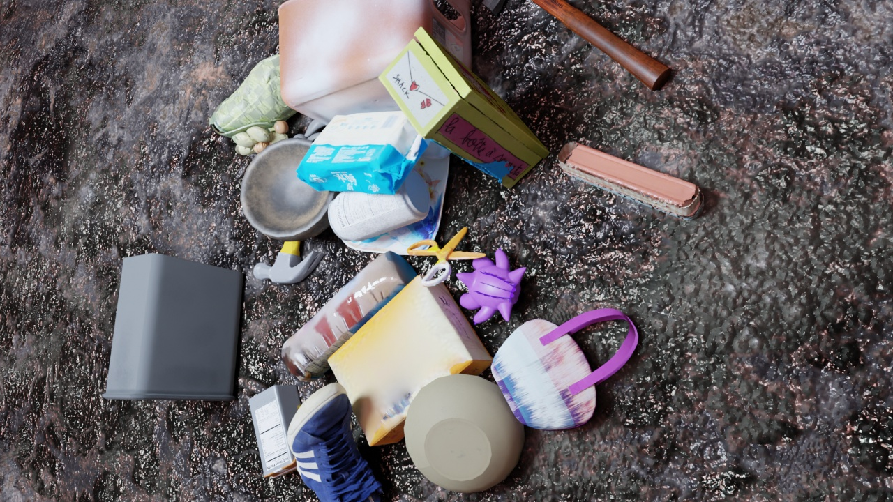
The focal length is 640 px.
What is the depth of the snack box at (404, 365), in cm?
86.9
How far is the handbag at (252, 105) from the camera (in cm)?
109.0
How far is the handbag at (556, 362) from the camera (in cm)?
76.3
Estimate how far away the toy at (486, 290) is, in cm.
83.3
